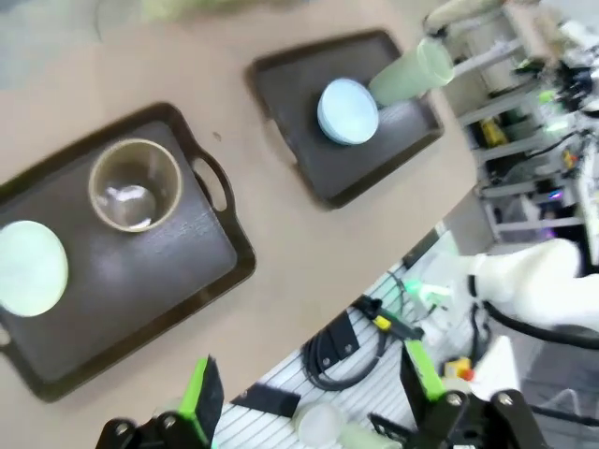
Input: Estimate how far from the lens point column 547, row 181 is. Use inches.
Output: 70.5
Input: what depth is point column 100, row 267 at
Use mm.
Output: 402
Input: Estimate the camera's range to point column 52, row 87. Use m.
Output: 0.367
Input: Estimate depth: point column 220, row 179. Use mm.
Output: 503
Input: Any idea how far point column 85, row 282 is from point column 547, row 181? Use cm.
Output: 242.9
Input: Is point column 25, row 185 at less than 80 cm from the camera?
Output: yes
